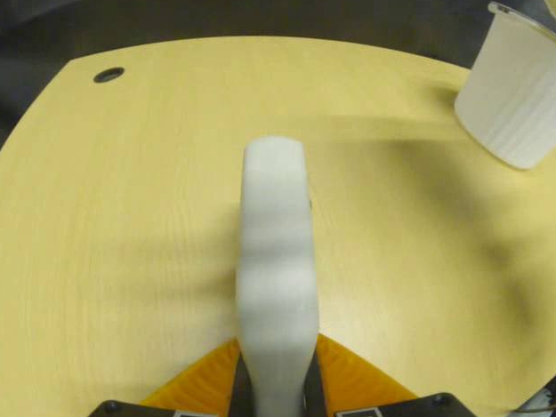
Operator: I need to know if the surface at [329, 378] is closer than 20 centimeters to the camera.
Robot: Yes
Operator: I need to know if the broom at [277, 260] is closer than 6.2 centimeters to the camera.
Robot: No
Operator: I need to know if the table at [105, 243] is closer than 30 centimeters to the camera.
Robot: Yes
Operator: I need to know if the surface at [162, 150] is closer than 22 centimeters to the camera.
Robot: No
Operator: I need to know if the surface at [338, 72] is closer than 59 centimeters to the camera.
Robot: Yes
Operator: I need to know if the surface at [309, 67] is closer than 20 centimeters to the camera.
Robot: No
